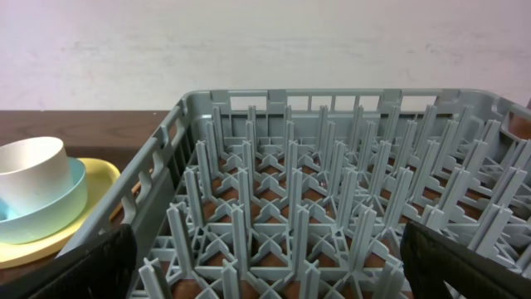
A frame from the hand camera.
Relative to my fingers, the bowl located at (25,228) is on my left.
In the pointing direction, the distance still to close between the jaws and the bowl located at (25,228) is fifteen centimetres.
